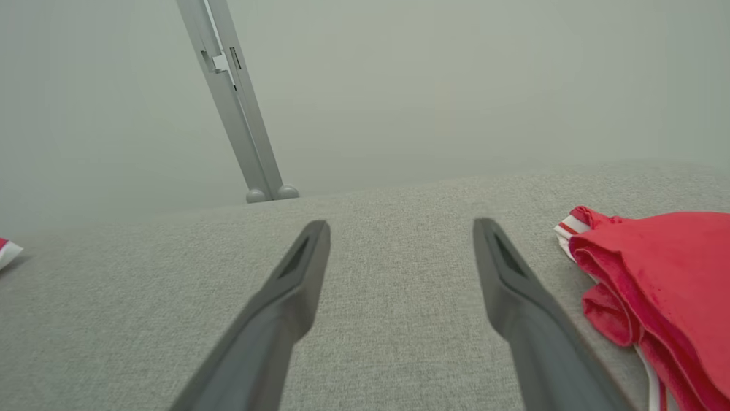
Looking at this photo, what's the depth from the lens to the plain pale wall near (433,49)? Around 23.3 inches.
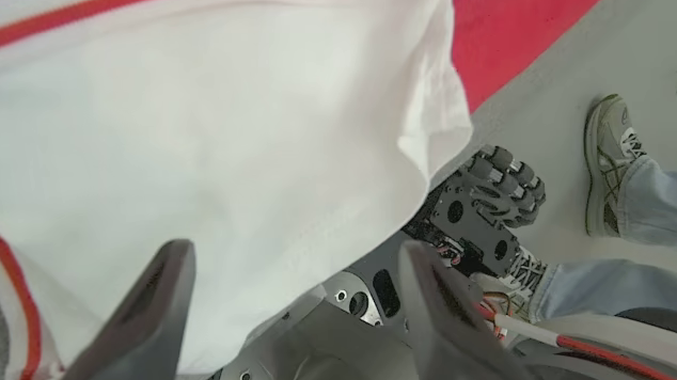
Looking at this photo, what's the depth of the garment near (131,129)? Around 5.0 inches.
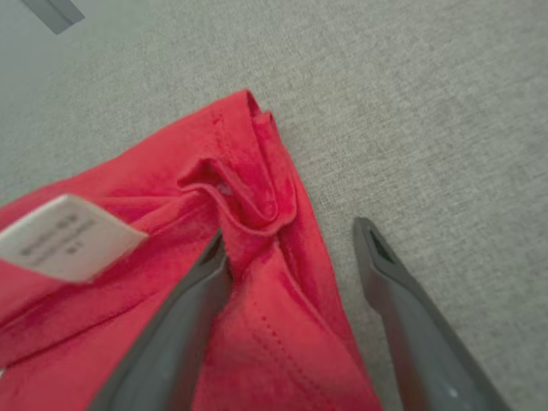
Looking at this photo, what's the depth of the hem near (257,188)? Around 4.0 inches.
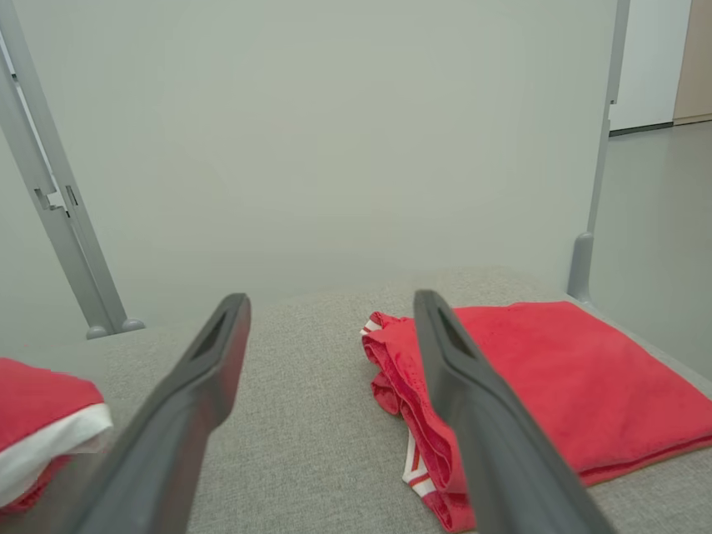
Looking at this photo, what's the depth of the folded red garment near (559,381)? Around 11.4 inches.
